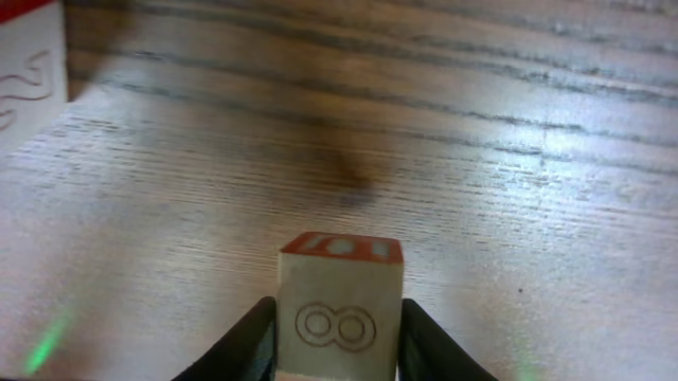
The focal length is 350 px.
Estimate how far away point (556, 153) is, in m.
0.094
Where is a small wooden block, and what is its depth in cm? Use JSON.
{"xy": [340, 269], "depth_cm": 8.1}
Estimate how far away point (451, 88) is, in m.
0.083
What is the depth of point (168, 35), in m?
0.080
